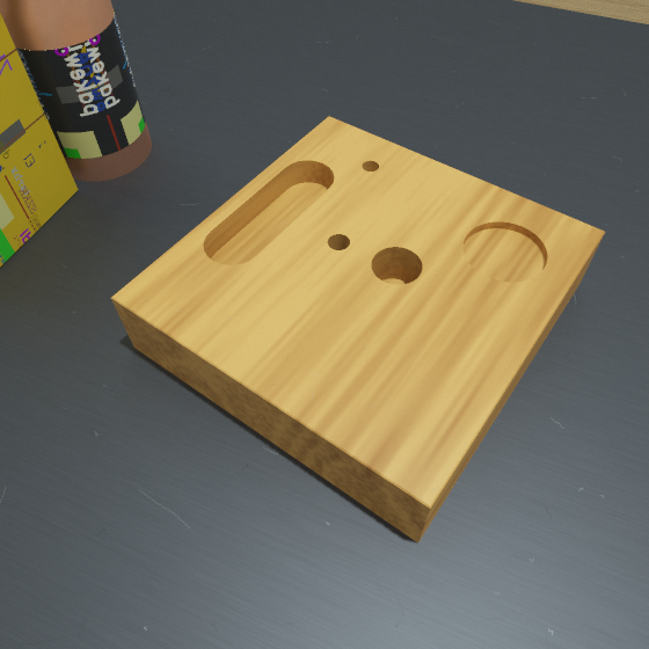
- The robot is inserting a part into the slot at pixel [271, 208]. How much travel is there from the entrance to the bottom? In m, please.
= 0.013
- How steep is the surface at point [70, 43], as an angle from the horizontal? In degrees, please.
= 89
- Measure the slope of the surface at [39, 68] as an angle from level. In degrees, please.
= 90
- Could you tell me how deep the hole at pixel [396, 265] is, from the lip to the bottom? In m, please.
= 0.019
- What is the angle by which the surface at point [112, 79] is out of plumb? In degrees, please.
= 0
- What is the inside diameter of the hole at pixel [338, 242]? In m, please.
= 0.009
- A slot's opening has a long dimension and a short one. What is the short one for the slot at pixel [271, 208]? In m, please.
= 0.024
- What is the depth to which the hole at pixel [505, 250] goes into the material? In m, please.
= 0.004
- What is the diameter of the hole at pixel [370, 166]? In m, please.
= 0.008
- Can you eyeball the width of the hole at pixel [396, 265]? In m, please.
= 0.020
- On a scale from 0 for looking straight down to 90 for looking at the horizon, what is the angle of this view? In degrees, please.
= 37
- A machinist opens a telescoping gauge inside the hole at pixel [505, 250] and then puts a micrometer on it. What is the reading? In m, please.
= 0.033
